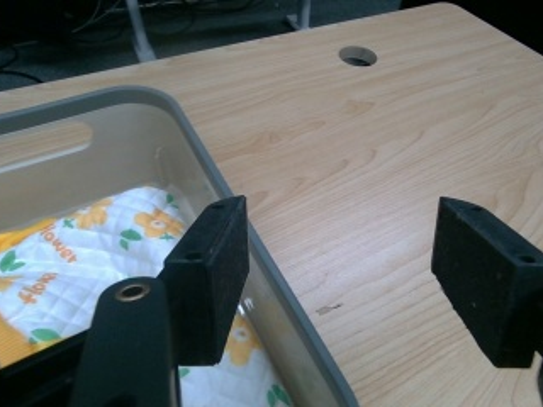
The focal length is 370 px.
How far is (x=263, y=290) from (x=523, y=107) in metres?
0.40

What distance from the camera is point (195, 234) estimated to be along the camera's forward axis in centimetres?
8.4

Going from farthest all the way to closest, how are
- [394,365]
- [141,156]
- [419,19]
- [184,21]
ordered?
[184,21]
[419,19]
[141,156]
[394,365]

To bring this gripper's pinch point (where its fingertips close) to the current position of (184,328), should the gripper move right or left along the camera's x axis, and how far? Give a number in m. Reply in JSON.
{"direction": "left", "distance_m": 0.038}

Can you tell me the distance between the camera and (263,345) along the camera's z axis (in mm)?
211

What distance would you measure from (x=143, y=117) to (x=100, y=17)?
5.833 feet

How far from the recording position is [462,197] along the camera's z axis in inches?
12.39

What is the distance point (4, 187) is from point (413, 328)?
0.29 metres

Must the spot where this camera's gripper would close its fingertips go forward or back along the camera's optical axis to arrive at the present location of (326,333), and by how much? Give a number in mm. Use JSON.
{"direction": "forward", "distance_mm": 129}

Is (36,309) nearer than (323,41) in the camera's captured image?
Yes

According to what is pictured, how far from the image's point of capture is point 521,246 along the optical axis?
70 millimetres

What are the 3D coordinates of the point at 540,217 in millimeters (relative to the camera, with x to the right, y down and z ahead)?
(236, 13, 301)

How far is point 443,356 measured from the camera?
0.754 ft

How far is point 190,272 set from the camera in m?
0.07

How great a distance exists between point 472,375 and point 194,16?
198.3cm

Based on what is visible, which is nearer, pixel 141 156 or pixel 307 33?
pixel 141 156

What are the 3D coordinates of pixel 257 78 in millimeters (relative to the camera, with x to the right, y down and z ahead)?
(-15, -141, 419)

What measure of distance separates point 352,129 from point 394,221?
116 mm

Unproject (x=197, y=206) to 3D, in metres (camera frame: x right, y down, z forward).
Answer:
(-0.053, 0.002, 0.275)

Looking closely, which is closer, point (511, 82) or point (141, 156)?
point (141, 156)

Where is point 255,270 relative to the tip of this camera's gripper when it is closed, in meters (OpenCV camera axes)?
(-0.029, 0.027, 0.079)

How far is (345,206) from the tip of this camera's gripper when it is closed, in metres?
0.20

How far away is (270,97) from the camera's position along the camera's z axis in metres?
0.40

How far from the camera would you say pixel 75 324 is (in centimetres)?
20.0

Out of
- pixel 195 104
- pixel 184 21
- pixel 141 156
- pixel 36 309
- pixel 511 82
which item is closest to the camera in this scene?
pixel 36 309

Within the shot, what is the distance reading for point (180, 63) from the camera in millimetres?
433

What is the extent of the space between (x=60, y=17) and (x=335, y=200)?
65.93 inches
